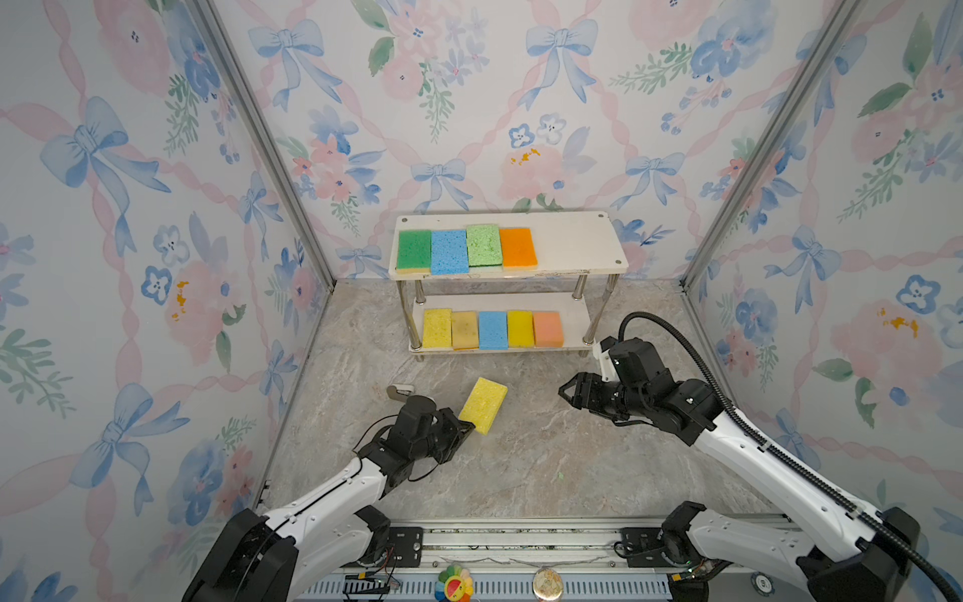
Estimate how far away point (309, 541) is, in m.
0.46
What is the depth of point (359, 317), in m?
1.14
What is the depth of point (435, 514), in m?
0.80
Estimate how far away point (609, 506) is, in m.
0.81
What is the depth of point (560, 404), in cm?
96.4
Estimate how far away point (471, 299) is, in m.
1.10
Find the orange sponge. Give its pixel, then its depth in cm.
(518, 252), 77.8 cm
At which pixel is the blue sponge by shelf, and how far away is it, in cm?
(450, 252), 78.2 cm
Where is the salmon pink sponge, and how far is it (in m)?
(548, 326), 1.012 m
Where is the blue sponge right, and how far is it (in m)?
(493, 326), 1.019 m
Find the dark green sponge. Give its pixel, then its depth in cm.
(414, 252), 77.0 cm
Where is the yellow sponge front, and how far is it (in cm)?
(520, 332), 100.1 cm
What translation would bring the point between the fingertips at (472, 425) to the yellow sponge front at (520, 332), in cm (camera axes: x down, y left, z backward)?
-20.7, -12.4, -15.2
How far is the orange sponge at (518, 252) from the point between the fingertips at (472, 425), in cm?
39.9
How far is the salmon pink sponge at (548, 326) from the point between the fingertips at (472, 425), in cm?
33.9
